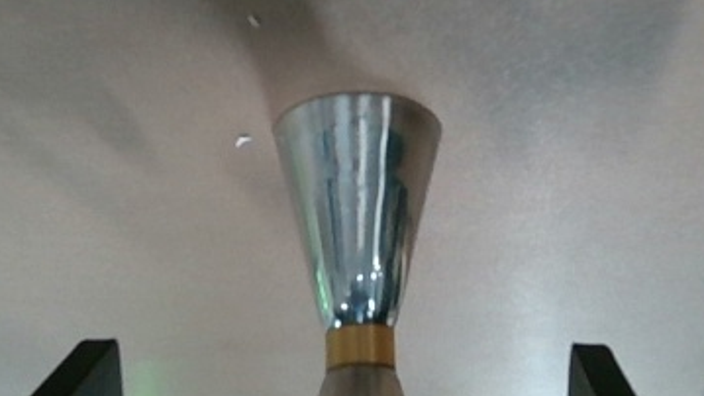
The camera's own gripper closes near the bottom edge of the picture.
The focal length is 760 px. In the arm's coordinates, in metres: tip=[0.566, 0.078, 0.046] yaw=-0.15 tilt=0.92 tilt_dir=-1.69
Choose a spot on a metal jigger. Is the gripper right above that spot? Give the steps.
Metal jigger: pixel (357, 149)
Where the gripper would land: (341, 155)
Offset right in the image ≈ 0.006 m
Offset up in the image ≈ 0.023 m
Image right, in the arm's axes = (cos(yaw), sin(yaw)) = (cos(-0.15), sin(-0.15)) = (0.989, -0.149)
Image up, in the arm's axes = (-sin(yaw), cos(yaw)) = (0.149, 0.989)
Move = offset right × image right + offset up × image up = 0.006 × (0.989, -0.149) + 0.023 × (0.149, 0.989) = (0.009, 0.022) m
New position = tip + move = (0.566, 0.078) + (0.009, 0.022) = (0.575, 0.100) m
Length of the move = √(0.009² + 0.022²) = 0.024 m
Lined up (within 0.02 m)? 0.024 ≥ 0.02, so no
